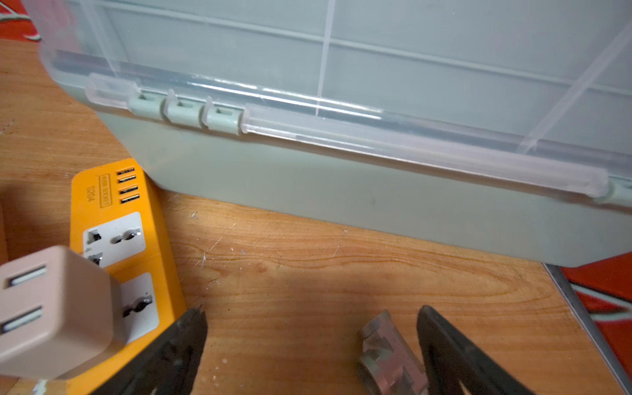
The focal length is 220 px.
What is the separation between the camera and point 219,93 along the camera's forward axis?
0.116 metres

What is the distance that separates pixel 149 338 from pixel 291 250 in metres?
0.105

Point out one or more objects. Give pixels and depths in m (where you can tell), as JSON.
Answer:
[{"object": "beige plug", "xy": [51, 307], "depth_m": 0.085}, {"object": "yellow socket strip", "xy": [113, 211], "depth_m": 0.165}, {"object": "clear lid", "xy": [395, 95]}]

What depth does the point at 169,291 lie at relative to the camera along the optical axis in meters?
0.137

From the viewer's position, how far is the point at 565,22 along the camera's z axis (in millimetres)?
78

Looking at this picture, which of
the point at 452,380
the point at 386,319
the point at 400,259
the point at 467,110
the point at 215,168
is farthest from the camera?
the point at 400,259

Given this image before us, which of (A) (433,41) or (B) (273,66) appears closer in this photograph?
(A) (433,41)

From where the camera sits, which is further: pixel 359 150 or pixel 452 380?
pixel 359 150

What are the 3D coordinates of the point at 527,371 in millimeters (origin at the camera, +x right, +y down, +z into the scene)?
(154, 118, 156)

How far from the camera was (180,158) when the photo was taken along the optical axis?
0.533 ft

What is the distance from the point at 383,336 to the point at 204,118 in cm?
15.7

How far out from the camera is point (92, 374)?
108 mm

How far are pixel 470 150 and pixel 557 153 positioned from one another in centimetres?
4.5

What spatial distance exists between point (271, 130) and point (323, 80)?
3.5 cm

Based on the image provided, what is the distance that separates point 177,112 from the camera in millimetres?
108

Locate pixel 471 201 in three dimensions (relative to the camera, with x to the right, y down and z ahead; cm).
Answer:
(10.9, 0.6, 14.9)

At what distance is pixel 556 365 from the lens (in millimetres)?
160

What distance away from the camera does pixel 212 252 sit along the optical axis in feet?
0.604
